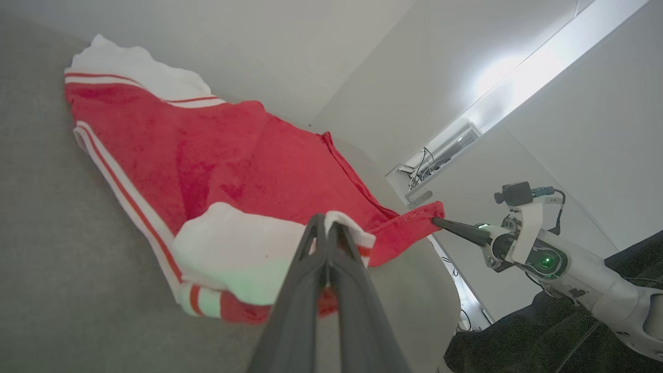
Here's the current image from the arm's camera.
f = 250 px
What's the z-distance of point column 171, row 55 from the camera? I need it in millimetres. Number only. 427
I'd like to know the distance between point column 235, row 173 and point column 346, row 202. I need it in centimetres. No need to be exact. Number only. 19
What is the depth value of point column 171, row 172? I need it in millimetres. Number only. 204
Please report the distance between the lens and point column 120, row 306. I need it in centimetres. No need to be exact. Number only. 14
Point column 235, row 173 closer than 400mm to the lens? Yes
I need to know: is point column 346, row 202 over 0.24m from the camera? Yes
